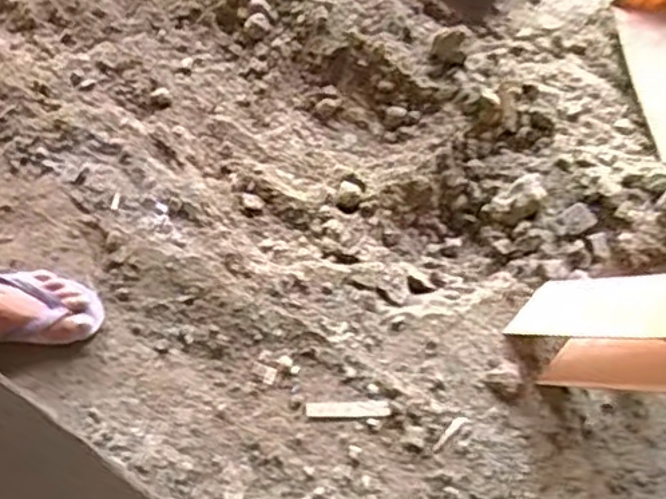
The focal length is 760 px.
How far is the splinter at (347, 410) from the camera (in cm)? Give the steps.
Edges: (305, 412), (390, 408)
True size ≈ 12.5 cm
Apparent size = √((390 - 305)² + (412 - 408)²) = 85 px
Distance from the camera = focal length · true size / apparent size = 760 · 12.5 / 85 = 111.8 cm
